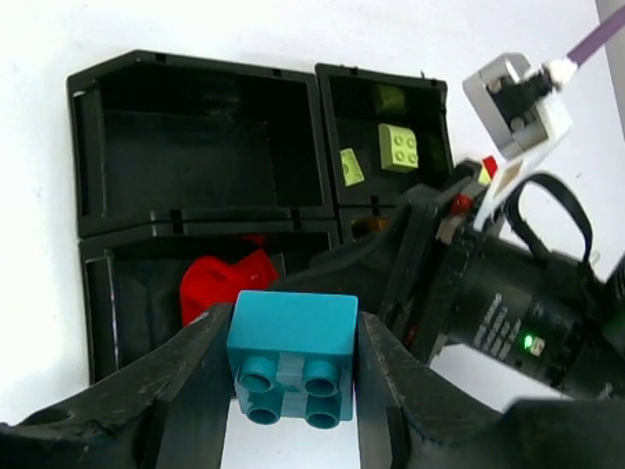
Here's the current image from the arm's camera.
> Are the camera and point (385, 275) separated by more than 0.16 m? (yes/no)
Yes.
> Are the camera and point (58, 91) separated by more than 0.2 m? (yes/no)
Yes.
> Are the camera and point (539, 51) separated by more than 2 m? (yes/no)
No.
> Are the camera and point (609, 267) separated by more than 0.4 m? (yes/no)
Yes.
> Are the camera and point (205, 43) separated by more than 0.2 m? (yes/no)
Yes.
> Are the camera and point (73, 356) separated by more than 0.15 m? (yes/no)
Yes.
